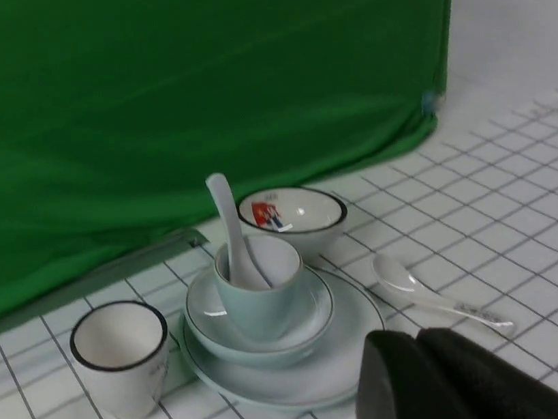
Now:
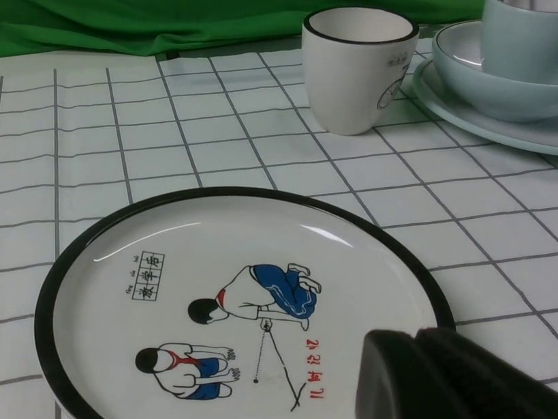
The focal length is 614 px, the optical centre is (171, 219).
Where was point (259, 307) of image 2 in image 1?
out of view
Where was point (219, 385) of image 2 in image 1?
out of view
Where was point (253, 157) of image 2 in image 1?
out of view
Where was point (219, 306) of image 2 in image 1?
out of view
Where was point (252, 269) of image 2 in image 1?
out of view
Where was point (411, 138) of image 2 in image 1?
[191, 406]
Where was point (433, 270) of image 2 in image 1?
out of view
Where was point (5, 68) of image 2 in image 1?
out of view
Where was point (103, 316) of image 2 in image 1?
out of view
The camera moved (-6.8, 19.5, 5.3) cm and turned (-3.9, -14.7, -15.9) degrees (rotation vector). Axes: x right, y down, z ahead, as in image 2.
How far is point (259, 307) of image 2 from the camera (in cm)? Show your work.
Same point in image 1: out of view, so can't triangulate
Depth ≈ 30.0 cm
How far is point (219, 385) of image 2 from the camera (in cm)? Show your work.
Same point in image 1: out of view, so can't triangulate
Depth ≈ 26.4 cm
